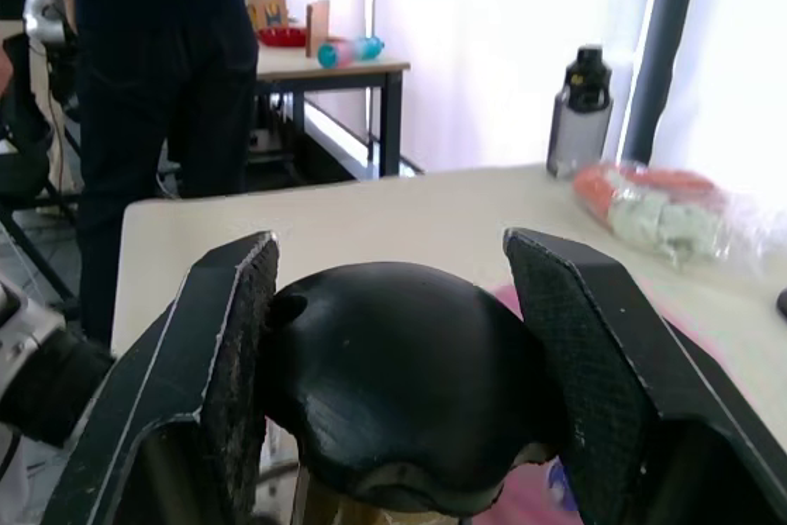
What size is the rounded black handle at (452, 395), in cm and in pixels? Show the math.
Real span ≈ 4.2 cm
Edges: (259, 363), (565, 414)
Span in pixels = √((565 − 259)² + (414 − 363)²) = 310 px
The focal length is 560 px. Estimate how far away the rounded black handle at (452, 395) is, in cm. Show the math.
Depth = focal length × real span / span in pixels = 560 × 4.2 / 310 = 7.6 cm
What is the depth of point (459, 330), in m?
0.077
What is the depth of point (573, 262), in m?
0.075
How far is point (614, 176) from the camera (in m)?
0.712
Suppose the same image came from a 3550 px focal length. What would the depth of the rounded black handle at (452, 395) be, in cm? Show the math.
Depth = focal length × real span / span in pixels = 3550 × 4.2 / 310 = 48.1 cm
